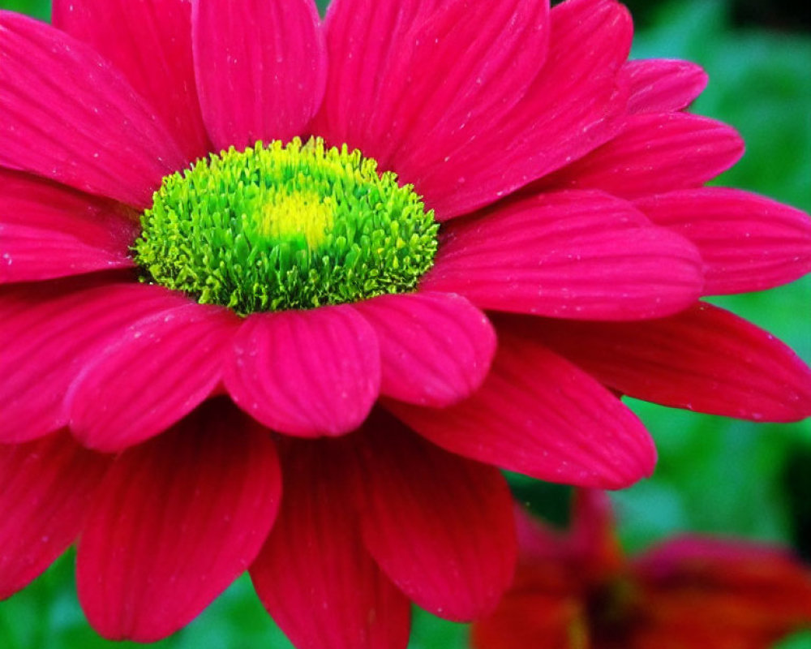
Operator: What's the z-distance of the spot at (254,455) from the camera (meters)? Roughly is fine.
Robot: 0.12 meters
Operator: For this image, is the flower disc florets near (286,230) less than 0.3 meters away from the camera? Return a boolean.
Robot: true
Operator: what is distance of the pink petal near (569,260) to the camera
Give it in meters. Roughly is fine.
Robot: 0.12 meters
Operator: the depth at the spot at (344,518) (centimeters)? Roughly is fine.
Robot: 12 centimeters
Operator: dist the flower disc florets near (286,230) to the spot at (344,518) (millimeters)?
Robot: 24 millimeters
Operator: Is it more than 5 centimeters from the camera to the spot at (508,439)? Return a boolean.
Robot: true
